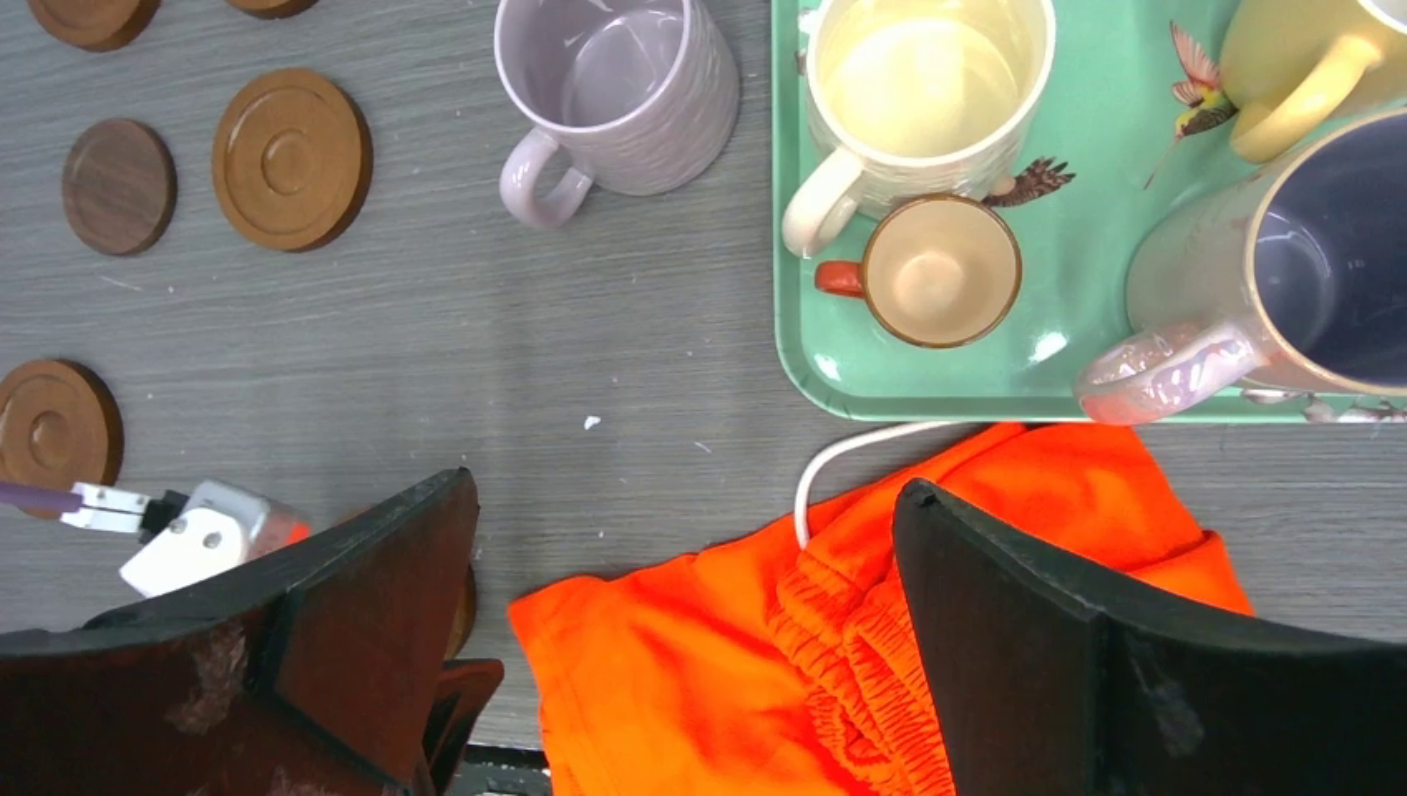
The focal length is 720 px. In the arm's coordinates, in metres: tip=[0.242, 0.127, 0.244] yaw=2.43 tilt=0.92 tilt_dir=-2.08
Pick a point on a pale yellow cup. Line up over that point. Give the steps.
Pale yellow cup: pixel (1311, 50)
Where the gripper would land: (800, 447)
Offset right in the picture ≈ 0.188 m
Offset up in the picture ≈ 0.144 m
Picture right, in the arm's axes = (cos(yaw), sin(yaw)) = (cos(2.43), sin(2.43)) = (-0.757, 0.653)
Picture up, in the arm's axes = (-sin(yaw), cos(yaw)) = (-0.653, -0.757)
Move = offset right · picture right + offset up · picture up = 0.188 · (-0.757, 0.653) + 0.144 · (-0.653, -0.757) = (-0.236, 0.014) m
New position = tip + move = (0.242, 0.127) + (-0.236, 0.014) = (0.006, 0.141) m
Length of the move = √((-0.236)² + 0.014²) = 0.236 m
Already lined up (within 0.02 m)? 0.236 ≥ 0.02, so no
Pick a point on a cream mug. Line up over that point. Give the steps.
Cream mug: pixel (925, 67)
Where the gripper would land: (800, 447)
Offset right in the picture ≈ 0.063 m
Offset up in the picture ≈ 0.186 m
Picture right, in the arm's axes = (cos(yaw), sin(yaw)) = (cos(2.43), sin(2.43)) = (-0.757, 0.653)
Picture up, in the arm's axes = (-sin(yaw), cos(yaw)) = (-0.653, -0.757)
Move = offset right · picture right + offset up · picture up = 0.063 · (-0.757, 0.653) + 0.186 · (-0.653, -0.757) = (-0.169, -0.100) m
New position = tip + move = (0.242, 0.127) + (-0.169, -0.100) = (0.073, 0.027) m
Length of the move = √((-0.169)² + (-0.100)²) = 0.196 m
Already lined up (within 0.02 m)? 0.196 ≥ 0.02, so no
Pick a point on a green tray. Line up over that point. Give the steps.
Green tray: pixel (1105, 115)
Where the gripper would land: (800, 447)
Offset right in the picture ≈ 0.144 m
Offset up in the picture ≈ 0.156 m
Picture right, in the arm's axes = (cos(yaw), sin(yaw)) = (cos(2.43), sin(2.43)) = (-0.757, 0.653)
Picture up, in the arm's axes = (-sin(yaw), cos(yaw)) = (-0.653, -0.757)
Move = offset right · picture right + offset up · picture up = 0.144 · (-0.757, 0.653) + 0.156 · (-0.653, -0.757) = (-0.211, -0.024) m
New position = tip + move = (0.242, 0.127) + (-0.211, -0.024) = (0.031, 0.103) m
Length of the move = √((-0.211)² + (-0.024)²) = 0.212 m
Already lined up (within 0.02 m)? 0.212 ≥ 0.02, so no
